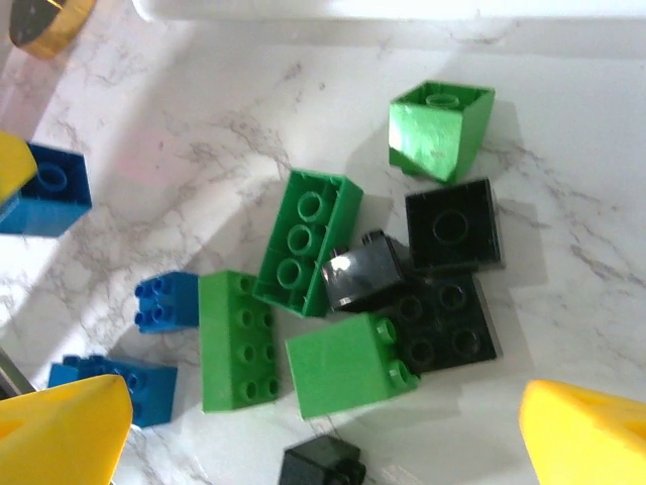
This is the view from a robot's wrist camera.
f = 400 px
(1) If this image were displayed mirrored, would the square green brick at pixel (440, 118) show up on the right or left half? Return JSON.
Solution: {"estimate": "left"}
(2) From the camera's view, is it untrue that the square green brick at pixel (440, 118) is not to the left of the long green brick at pixel (319, 207)? Return JSON.
Solution: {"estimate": "no"}
